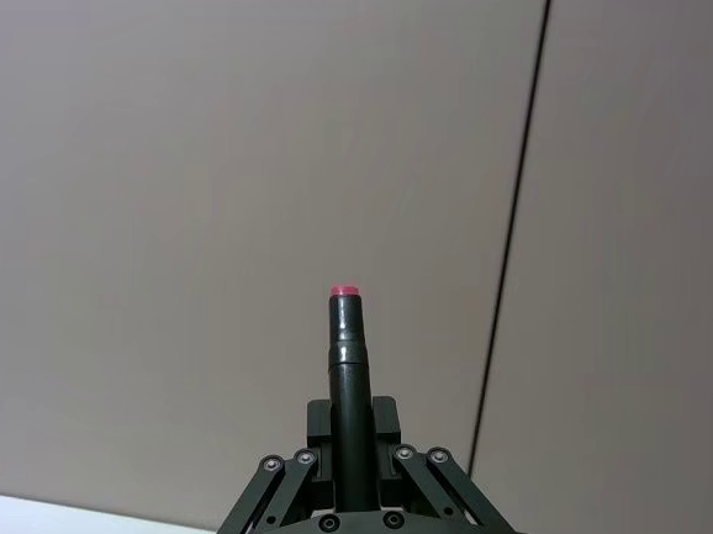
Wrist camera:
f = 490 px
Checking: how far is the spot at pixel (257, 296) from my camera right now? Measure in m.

That's 0.359 m.

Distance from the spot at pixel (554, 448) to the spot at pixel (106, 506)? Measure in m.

Somewhere around 0.380 m.

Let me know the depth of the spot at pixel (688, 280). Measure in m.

About 0.325 m.

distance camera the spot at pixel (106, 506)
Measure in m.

0.414 m, roughly.

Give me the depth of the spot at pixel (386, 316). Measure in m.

That's 0.353 m.

